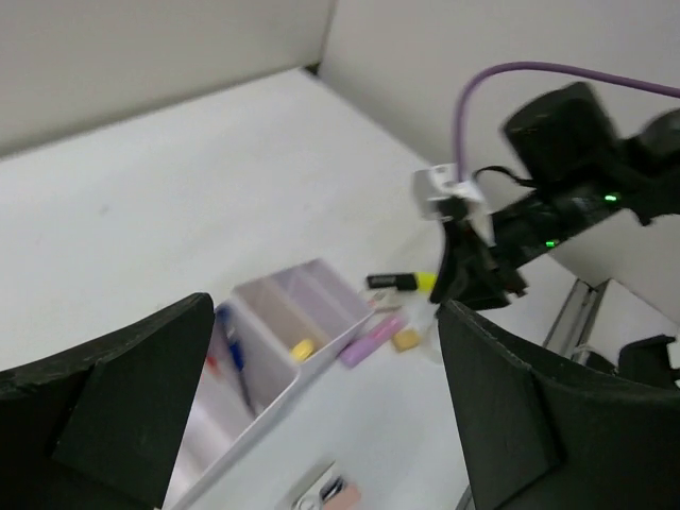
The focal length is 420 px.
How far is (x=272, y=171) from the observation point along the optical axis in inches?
26.51

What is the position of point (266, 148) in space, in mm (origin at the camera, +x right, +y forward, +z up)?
(-125, 705, 187)

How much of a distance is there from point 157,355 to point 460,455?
46.4 centimetres

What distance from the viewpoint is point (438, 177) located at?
0.343 metres

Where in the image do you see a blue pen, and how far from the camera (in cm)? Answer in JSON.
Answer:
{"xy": [235, 357], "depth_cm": 38.5}

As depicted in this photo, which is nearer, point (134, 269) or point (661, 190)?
point (661, 190)

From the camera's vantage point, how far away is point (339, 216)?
657 millimetres

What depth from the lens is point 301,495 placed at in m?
0.393

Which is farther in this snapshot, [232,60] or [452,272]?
[232,60]

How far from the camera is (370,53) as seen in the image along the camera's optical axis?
2.758ft

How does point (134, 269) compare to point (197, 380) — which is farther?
point (134, 269)

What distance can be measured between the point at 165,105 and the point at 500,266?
0.606 metres

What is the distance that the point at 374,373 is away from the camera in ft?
1.678

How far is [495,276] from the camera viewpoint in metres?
0.377

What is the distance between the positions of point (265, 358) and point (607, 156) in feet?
1.064

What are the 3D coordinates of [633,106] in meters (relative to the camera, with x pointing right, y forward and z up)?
(0.430, 0.605, 0.223)

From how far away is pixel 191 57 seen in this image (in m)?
0.670

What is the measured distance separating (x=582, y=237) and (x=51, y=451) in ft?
2.759
